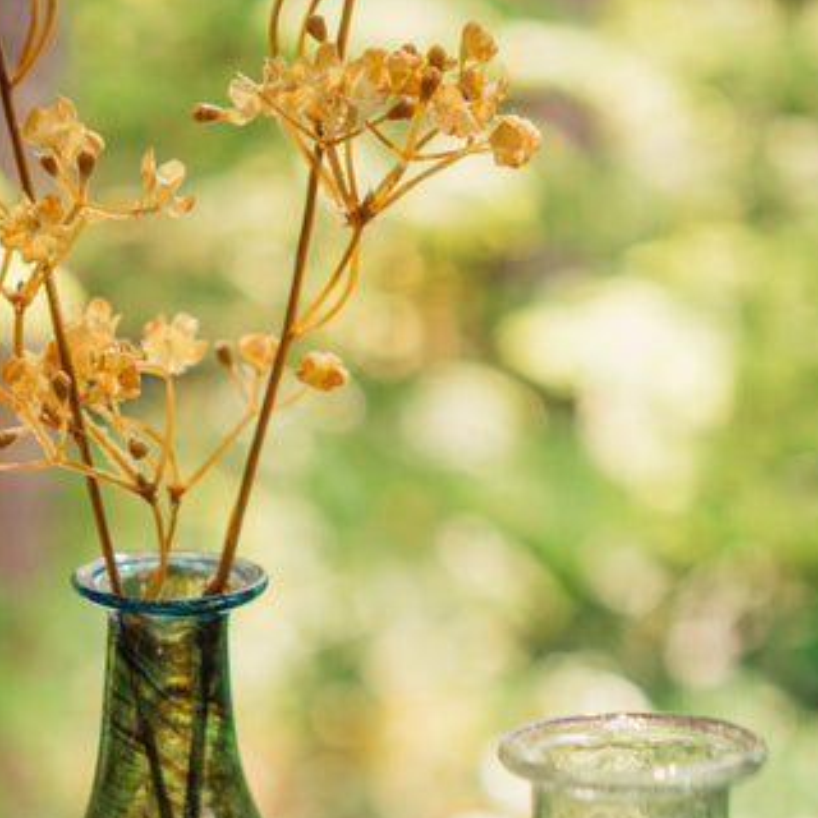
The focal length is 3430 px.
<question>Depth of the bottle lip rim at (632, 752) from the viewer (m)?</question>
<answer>0.46</answer>
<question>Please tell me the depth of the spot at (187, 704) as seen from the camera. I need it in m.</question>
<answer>0.52</answer>
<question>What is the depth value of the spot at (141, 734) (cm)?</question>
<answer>52</answer>
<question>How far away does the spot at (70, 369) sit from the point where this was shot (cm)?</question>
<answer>51</answer>
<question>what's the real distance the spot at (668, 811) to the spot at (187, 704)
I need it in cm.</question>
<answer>9</answer>
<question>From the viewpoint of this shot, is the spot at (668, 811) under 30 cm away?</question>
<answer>No</answer>
